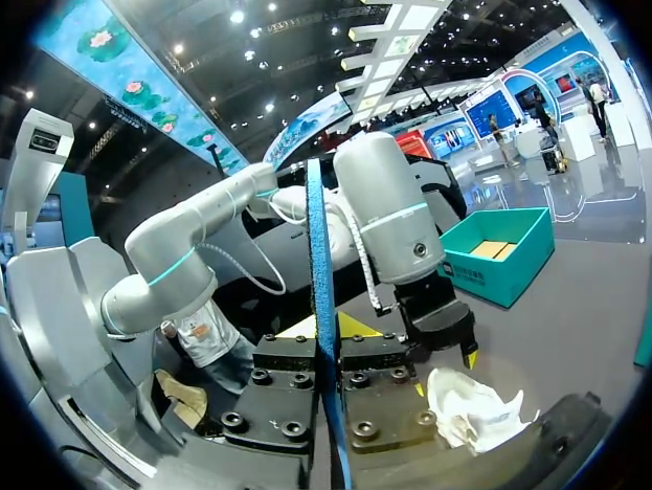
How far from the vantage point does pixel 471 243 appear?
75.4 centimetres

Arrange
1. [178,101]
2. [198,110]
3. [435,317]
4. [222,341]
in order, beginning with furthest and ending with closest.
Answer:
[198,110], [178,101], [222,341], [435,317]

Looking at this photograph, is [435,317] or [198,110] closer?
[435,317]

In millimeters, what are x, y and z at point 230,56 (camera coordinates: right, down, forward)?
(-2182, -4200, 3272)

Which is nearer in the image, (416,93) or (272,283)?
(272,283)

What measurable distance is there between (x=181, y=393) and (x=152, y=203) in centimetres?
612.5

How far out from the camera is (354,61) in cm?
452.5

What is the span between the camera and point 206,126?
4753 mm

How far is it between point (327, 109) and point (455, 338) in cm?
685.3

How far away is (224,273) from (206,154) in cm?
487.9

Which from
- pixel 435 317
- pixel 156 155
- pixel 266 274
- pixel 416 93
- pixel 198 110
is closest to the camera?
pixel 435 317

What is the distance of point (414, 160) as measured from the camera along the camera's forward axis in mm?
2680

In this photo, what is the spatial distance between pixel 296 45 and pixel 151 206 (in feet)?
19.889

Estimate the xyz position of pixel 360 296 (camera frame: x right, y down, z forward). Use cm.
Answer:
(15.7, 23.8, 99.3)

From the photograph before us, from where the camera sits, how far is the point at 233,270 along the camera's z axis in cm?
256.4

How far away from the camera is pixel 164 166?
5180mm

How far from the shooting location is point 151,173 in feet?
16.587

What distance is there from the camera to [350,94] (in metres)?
5.787

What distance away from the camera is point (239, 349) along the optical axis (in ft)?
4.066

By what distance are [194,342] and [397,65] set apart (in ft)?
25.365

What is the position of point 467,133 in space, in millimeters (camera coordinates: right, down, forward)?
(4862, -3772, 5780)

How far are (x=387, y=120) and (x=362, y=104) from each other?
1015mm

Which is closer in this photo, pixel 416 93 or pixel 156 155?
pixel 156 155
